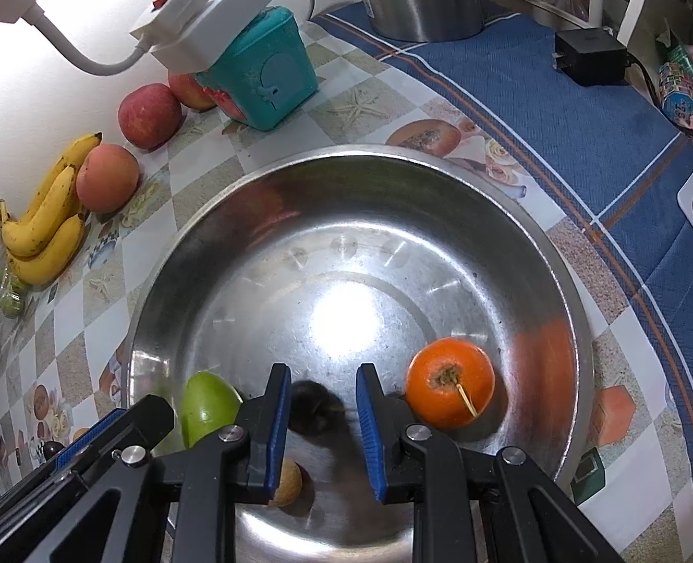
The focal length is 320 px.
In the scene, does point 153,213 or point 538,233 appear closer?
point 538,233

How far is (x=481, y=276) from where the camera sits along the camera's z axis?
0.146m

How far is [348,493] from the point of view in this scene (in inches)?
5.09

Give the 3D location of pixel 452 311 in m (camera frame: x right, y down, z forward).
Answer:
(0.051, 0.014, 0.148)

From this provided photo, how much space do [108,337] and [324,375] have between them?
0.611 ft

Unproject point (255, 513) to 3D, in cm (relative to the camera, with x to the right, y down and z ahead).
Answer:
(-4.6, 12.4, 13.3)

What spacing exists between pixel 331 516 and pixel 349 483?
21mm

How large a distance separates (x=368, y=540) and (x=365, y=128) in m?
0.249

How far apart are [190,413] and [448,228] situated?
157 mm

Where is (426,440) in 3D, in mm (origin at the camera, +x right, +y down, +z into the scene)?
(21, 40, 73)

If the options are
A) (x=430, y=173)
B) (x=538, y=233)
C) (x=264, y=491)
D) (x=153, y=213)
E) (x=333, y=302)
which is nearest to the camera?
(x=264, y=491)

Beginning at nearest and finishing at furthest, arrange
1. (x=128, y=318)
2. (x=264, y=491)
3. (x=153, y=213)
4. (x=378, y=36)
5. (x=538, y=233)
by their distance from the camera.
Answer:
(x=264, y=491)
(x=538, y=233)
(x=128, y=318)
(x=153, y=213)
(x=378, y=36)

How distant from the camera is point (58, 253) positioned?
24.6 cm

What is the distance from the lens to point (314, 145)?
214 mm

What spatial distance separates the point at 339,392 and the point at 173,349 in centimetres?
10.5

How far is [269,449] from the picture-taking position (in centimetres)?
7.2

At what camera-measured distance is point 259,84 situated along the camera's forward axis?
194 mm

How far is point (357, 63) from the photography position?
24.4 centimetres

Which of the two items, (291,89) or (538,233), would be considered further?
(291,89)

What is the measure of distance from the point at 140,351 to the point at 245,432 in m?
0.125

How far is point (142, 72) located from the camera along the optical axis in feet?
0.869

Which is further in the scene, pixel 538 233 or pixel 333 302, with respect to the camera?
pixel 333 302

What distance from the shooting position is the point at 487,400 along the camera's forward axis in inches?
4.30
